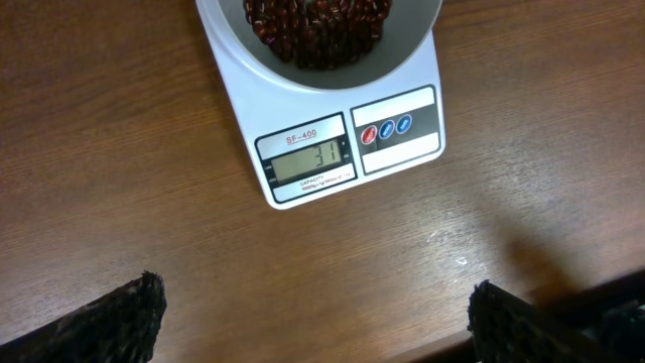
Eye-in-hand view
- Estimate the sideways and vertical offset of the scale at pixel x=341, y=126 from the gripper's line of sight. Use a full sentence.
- Depth aside, aligning with the scale needs a move of 1.4 cm to the right and 0.2 cm up.
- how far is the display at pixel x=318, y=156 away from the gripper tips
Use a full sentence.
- Measured at the fingertips, my distance to the display at pixel x=318, y=156 is 16.3 cm.
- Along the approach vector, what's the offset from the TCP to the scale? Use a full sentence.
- Along the tool axis, the scale sits beyond the tool tip by 16.7 cm.
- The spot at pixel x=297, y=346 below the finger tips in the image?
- Yes.
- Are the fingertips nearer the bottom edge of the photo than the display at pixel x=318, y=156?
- Yes.
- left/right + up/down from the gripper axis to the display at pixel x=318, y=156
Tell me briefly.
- Shift 0.3 cm to the left and 2.0 cm down.
